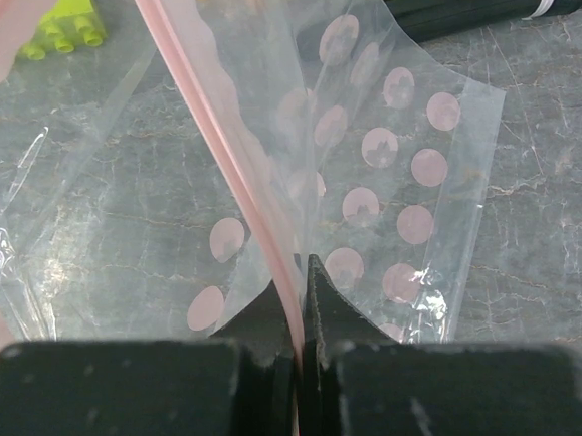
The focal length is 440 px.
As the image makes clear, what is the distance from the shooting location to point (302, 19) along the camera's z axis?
27.9 cm

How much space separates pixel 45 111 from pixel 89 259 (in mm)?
90

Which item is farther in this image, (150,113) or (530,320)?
(530,320)

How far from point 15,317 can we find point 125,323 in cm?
5.8

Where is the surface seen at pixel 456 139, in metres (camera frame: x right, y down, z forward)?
(0.115, -0.055, 0.295)

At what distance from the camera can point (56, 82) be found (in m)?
0.256

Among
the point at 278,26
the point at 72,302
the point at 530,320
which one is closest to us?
the point at 72,302

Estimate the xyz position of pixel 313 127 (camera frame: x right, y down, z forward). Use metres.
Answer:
(0.014, -0.058, 0.278)

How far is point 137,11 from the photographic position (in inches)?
10.43

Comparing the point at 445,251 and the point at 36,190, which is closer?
the point at 36,190

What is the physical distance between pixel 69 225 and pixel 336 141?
0.168m

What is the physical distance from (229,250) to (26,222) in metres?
0.115

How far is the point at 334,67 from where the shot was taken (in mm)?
281

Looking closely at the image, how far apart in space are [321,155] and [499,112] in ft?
0.442

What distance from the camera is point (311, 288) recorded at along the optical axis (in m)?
0.110

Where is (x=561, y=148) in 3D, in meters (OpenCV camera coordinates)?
(0.198, -0.051, 0.308)

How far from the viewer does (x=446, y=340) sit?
285mm

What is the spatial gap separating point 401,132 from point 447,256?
3.52 inches

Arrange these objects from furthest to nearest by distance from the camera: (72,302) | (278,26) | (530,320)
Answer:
(530,320) → (278,26) → (72,302)

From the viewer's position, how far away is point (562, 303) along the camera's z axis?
0.990 ft

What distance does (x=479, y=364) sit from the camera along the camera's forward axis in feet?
0.107

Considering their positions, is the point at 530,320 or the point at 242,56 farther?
the point at 530,320

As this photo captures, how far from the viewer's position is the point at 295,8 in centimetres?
27.8
